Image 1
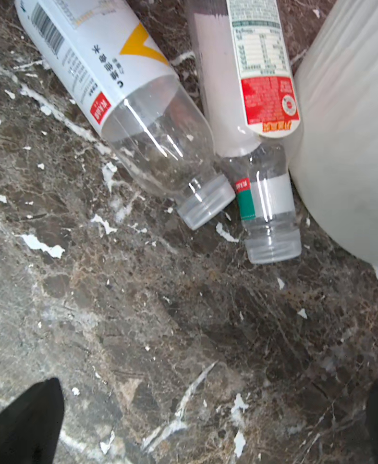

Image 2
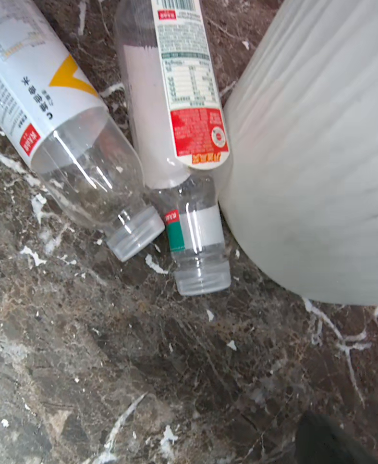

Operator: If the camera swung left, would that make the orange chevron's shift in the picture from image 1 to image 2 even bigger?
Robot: no
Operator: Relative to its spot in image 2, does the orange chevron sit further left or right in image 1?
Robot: right
